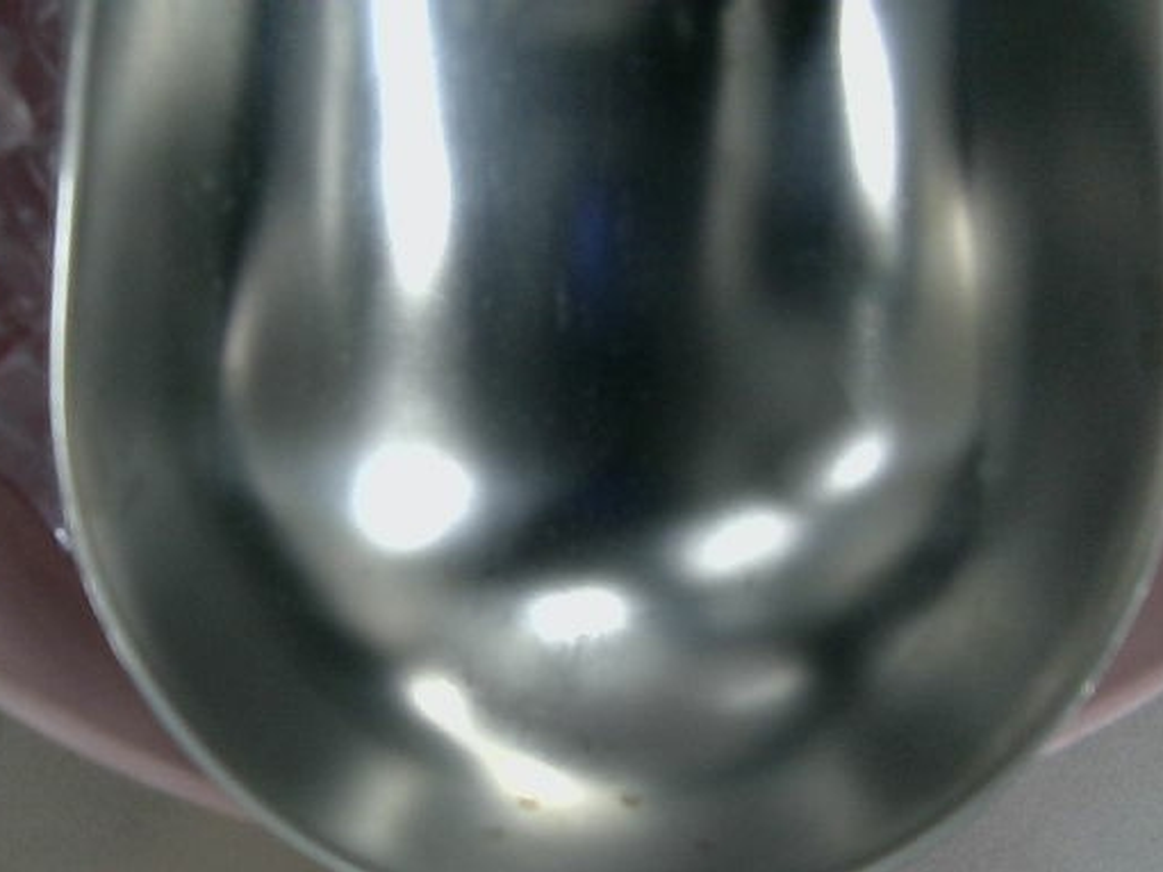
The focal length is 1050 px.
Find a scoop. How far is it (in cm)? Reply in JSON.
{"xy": [624, 426], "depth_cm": 11.3}
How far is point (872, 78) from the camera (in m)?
0.105
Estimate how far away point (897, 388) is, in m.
0.111
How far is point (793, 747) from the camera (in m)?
0.111
